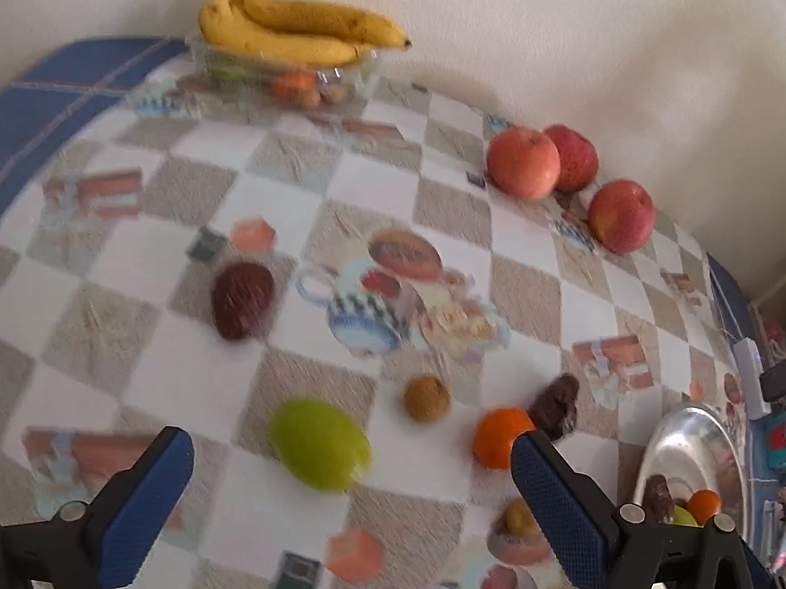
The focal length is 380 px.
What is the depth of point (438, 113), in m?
0.387
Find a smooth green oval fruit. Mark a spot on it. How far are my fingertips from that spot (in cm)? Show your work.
Where the fingertips would meet: at (348, 416), depth ≈ 13.1 cm
Smooth green oval fruit: at (323, 448), depth ≈ 16.1 cm
Ahead = object depth − fingertip depth = 16.1 − 13.1 = 3.0 cm
Right of the fingertips ≈ -1.1 cm
Down from the fingertips ≈ 2.3 cm
Straight-line distance = √(ahead² + right² + down²) = √(3.0² + (-1.1)² + 2.3²) = 3.9 cm
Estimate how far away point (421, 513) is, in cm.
18.6
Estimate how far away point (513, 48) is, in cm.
33.7
